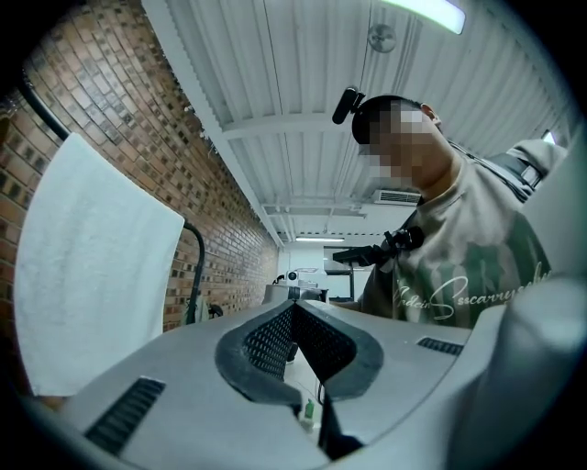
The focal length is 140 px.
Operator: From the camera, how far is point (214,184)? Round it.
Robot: 113 centimetres.
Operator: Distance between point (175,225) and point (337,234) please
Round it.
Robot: 424 centimetres.
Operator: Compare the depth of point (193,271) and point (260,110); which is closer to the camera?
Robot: Point (193,271).
